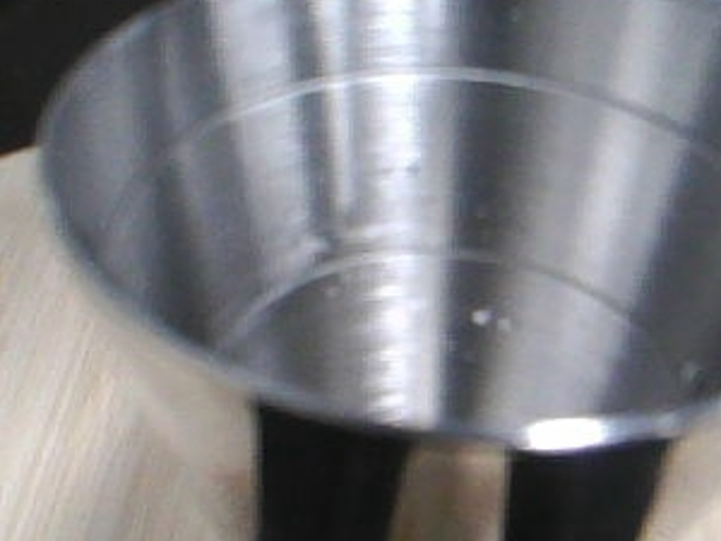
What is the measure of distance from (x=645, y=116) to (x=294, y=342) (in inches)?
1.31

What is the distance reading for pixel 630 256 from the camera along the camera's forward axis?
0.088 meters

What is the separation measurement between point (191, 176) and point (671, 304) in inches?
1.42

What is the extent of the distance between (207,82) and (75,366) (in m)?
0.157

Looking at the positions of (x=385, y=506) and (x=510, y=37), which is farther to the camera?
(x=510, y=37)

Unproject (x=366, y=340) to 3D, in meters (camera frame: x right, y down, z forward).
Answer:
(0.001, 0.006, 0.099)

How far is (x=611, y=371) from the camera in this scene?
0.313 feet

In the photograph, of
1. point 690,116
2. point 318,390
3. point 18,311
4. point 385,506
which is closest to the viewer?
point 385,506

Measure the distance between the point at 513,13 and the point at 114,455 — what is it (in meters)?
0.149

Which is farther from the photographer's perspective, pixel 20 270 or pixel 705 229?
pixel 20 270

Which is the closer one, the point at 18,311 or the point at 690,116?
the point at 690,116

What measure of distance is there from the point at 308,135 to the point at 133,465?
13.6cm

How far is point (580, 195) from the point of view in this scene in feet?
0.286

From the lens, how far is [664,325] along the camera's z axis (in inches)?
3.47

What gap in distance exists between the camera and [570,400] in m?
0.100

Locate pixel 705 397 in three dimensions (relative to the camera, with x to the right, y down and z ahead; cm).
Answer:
(2.5, 0.9, 8.5)

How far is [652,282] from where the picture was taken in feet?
0.287

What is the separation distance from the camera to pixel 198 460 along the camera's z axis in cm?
6.1

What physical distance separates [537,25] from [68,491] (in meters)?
0.148

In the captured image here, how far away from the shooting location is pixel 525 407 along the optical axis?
102 mm

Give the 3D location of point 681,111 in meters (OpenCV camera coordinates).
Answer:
(0.022, -0.011, 0.079)

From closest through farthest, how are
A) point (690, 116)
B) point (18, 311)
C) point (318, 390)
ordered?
point (690, 116)
point (318, 390)
point (18, 311)

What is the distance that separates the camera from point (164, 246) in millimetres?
80
